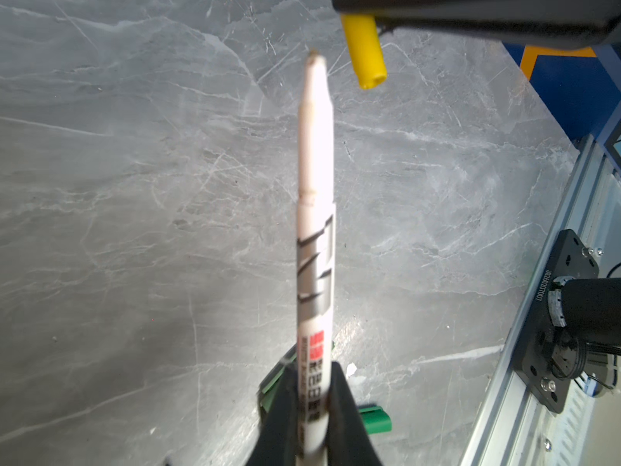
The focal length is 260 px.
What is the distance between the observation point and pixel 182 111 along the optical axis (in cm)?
18.8

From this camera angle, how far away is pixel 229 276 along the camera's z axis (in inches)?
7.05

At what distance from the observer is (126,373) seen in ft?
0.490

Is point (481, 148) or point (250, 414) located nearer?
point (250, 414)

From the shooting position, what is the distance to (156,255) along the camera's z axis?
16.6 centimetres

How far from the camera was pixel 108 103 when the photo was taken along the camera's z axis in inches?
6.75

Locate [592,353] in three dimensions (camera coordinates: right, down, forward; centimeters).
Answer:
(32.4, 12.9, 29.7)

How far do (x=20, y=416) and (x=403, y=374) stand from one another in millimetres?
234

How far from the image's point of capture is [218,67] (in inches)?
8.05

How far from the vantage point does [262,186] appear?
7.85 inches

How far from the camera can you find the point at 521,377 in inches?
10.21

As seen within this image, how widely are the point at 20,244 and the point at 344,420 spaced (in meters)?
0.186

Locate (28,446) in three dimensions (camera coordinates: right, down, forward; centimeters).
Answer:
(-13.8, 9.8, 13.1)

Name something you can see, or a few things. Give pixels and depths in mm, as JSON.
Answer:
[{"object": "white pen", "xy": [313, 201], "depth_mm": 64}]

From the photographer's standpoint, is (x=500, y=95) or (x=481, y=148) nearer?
(x=481, y=148)

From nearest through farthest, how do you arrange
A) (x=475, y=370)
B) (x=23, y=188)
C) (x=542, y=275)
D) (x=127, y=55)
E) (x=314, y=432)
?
(x=314, y=432), (x=23, y=188), (x=127, y=55), (x=475, y=370), (x=542, y=275)

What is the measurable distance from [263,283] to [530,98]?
457mm
